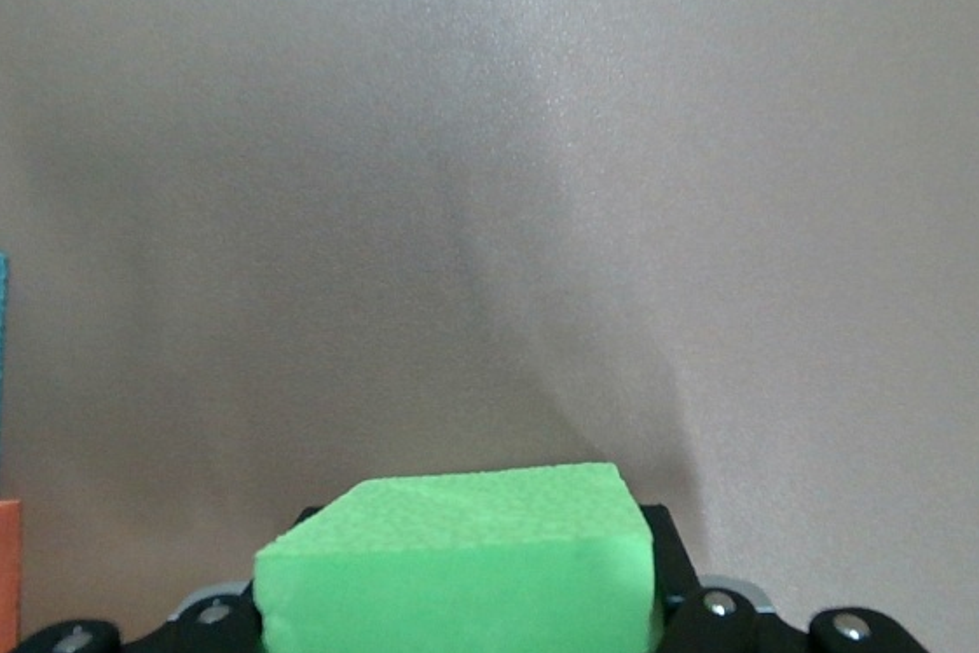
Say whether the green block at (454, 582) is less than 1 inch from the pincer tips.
No
